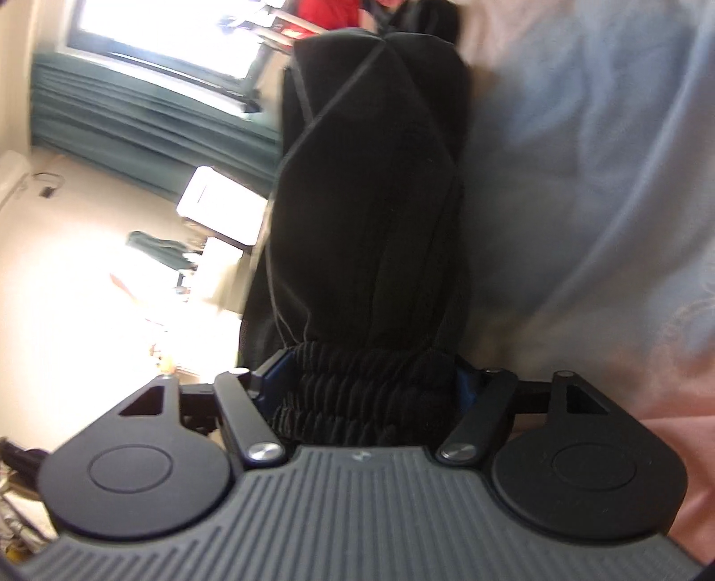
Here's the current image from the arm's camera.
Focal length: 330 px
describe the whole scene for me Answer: a black gripper is reaching toward a dark piece of clothing with a gathered band, lying on soft blue and pink fabric. the view is tilted, with a bright window at the top and a pale floor area with blurry clutter off to the left.
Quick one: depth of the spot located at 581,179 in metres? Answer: 0.137
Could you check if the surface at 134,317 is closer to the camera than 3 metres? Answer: yes
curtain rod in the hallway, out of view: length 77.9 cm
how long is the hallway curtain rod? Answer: the hallway curtain rod is 77.9 cm long.
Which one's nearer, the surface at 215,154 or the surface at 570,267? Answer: surface at 570,267
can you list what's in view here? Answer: there's a dark garment, a blue and pink fabric surface, a black gripper, a bright window, and some blurry clutter on the left.
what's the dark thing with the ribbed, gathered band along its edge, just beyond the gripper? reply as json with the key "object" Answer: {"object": "piece of clothing"}
